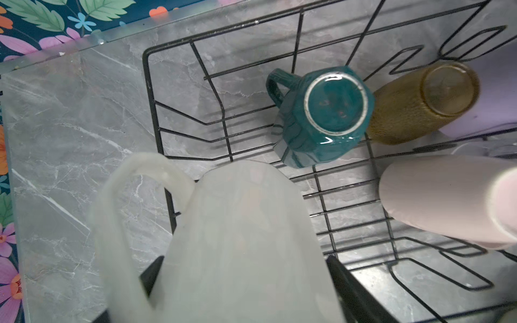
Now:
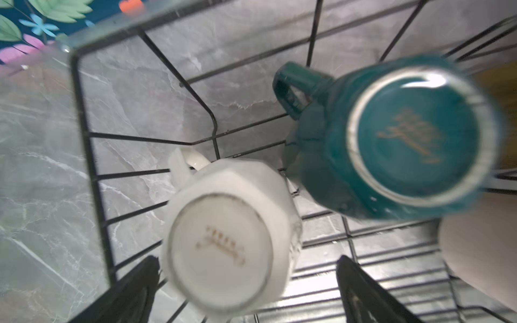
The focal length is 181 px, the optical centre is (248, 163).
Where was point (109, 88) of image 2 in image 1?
[138, 75]
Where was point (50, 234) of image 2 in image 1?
[78, 191]
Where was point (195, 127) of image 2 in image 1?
[207, 109]
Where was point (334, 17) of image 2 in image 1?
[313, 36]
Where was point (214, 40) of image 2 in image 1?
[225, 44]
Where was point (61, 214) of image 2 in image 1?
[89, 175]
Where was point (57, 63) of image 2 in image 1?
[94, 52]
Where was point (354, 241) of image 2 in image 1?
[323, 196]
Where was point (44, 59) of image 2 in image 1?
[79, 48]
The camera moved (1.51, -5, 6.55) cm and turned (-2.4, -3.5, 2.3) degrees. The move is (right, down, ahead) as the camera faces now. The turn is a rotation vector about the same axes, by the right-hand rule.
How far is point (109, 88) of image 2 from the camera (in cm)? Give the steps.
Same point in image 1: (138, 75)
Lens distortion: small, but non-square pixels can throw off triangulation
Depth ≈ 23.9 cm
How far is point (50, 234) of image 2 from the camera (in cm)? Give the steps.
Same point in image 1: (78, 191)
Lens distortion: small
Without the rotation = (78, 191) rotated by (2.4, 3.5, -2.3) degrees = (100, 188)
Disparity in x = 100 - 50 = 50 px
Pixels from centre = 100 - 248 = -148 px
Depth = (focal length · move right - pixels from centre · move ahead) / disparity = (181 · 1.51 - (-148) · 6.55) / 50 = (273.31 - (-969.4)) / 50 = 1242.71 / 50 = 24.9 cm
